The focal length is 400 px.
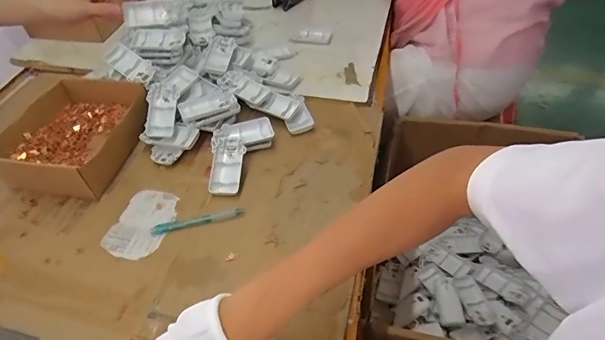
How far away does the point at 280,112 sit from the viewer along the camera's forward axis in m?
0.69

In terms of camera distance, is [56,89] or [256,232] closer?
[256,232]

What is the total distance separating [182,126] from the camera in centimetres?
64.7

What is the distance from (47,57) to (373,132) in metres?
0.74

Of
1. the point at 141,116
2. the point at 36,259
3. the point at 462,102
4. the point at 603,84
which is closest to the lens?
the point at 36,259

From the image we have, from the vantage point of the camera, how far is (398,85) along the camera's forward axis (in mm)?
881

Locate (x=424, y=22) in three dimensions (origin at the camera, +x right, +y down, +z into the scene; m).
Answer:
(0.252, -0.304, 0.856)

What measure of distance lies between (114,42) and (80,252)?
1.748 ft

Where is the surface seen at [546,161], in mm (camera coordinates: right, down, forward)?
(182, -6, 311)

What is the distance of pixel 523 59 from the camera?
2.780 ft

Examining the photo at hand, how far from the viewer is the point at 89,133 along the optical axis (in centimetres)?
68.5

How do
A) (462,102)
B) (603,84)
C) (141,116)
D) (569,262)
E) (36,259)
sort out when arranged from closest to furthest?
(569,262) → (36,259) → (141,116) → (462,102) → (603,84)

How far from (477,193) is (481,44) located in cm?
58.4

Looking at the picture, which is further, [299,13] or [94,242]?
[299,13]

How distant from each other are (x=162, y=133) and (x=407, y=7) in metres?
0.59

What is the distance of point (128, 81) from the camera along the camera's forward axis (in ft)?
2.24

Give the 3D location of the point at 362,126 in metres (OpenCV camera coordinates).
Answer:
(0.099, -0.074, 0.686)

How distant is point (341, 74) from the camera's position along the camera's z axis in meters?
0.78

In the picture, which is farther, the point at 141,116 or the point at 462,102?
the point at 462,102

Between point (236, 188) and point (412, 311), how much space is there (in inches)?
17.20

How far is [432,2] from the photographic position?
33.26 inches

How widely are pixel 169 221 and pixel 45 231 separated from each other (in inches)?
6.82

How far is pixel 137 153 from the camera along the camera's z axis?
0.65 meters
